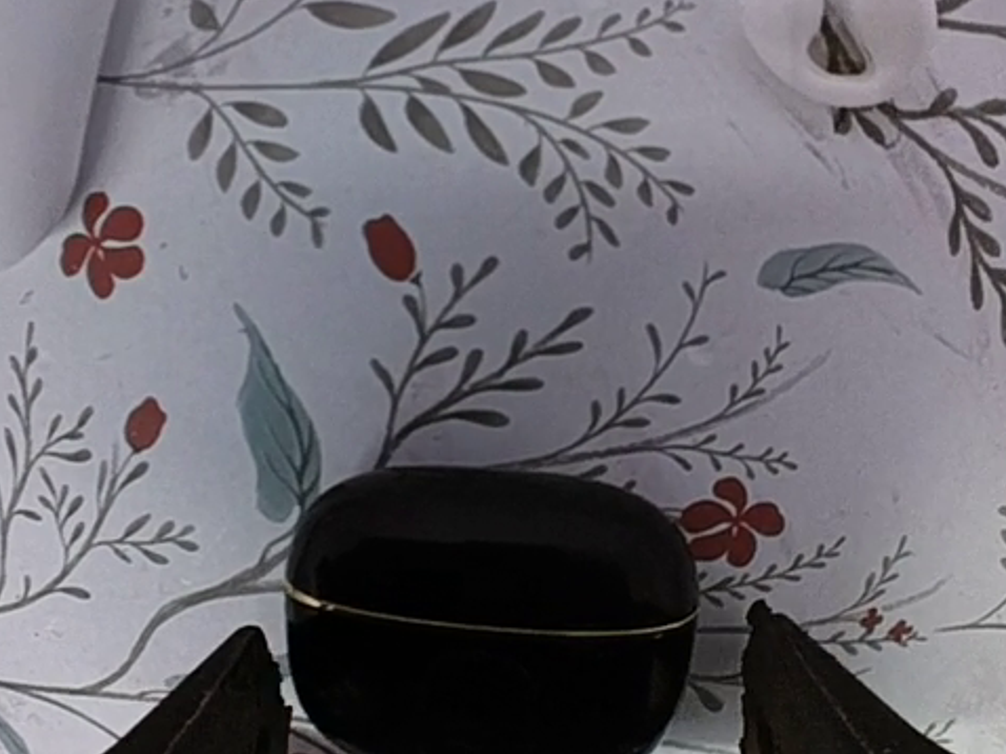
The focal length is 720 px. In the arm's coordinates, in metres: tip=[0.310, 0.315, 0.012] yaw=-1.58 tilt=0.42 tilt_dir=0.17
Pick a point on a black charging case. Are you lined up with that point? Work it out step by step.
Black charging case: pixel (491, 624)
Where the gripper would land: (511, 662)
Gap right in the picture ≈ -0.001 m
Gap up in the picture ≈ 0.014 m
Picture right, in the arm's axes = (cos(yaw), sin(yaw)) = (cos(-1.58), sin(-1.58)) = (-0.009, -1.000)
Picture up, in the arm's axes = (-sin(yaw), cos(yaw)) = (1.000, -0.009)
Move = gap right × picture right + gap up × picture up = -0.001 × (-0.009, -1.000) + 0.014 × (1.000, -0.009) = (0.014, 0.001) m
Goal = tip + move = (0.310, 0.315) + (0.014, 0.001) = (0.324, 0.316) m
Distance to move = √(0.014² + 0.001²) = 0.014 m
Lined up (within 0.02 m)? 0.014 < 0.02, so yes
